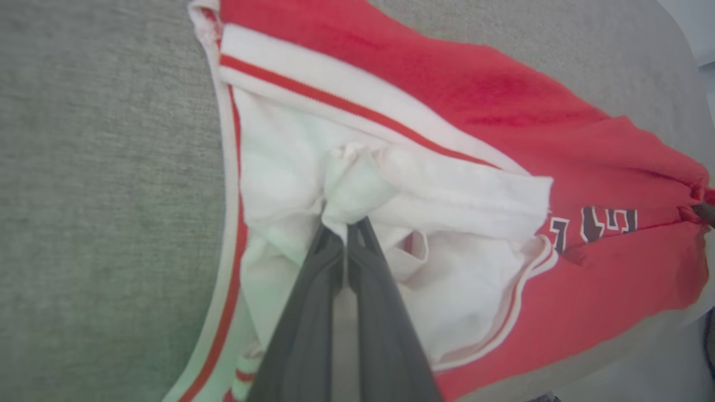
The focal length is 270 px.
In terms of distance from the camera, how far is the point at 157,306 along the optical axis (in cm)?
8.6

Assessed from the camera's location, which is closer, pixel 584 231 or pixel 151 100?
pixel 151 100

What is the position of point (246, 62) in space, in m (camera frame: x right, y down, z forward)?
(-0.040, -0.046, 0.098)

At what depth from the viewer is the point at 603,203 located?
0.189m

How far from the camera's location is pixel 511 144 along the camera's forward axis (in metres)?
0.148

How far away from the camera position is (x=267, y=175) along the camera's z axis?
0.098 m

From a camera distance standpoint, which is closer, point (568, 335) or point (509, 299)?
point (509, 299)

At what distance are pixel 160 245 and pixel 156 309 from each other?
0.021 m

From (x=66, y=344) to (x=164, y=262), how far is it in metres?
0.035

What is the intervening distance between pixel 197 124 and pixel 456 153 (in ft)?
0.355

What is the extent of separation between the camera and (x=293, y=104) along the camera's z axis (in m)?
0.102

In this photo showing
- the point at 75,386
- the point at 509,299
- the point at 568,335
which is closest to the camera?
the point at 75,386

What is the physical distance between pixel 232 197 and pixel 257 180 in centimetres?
1.1

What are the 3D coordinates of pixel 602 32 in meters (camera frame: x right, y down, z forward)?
(0.211, -0.135, 0.223)

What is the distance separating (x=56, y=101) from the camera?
0.077 meters

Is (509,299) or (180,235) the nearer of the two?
(180,235)

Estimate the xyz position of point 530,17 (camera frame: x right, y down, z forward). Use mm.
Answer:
(118, -117, 180)

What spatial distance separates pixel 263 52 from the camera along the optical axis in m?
0.100

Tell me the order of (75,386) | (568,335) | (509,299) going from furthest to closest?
(568,335), (509,299), (75,386)

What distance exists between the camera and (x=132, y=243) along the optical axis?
84mm

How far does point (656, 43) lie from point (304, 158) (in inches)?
16.83

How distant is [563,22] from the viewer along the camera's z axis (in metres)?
0.197
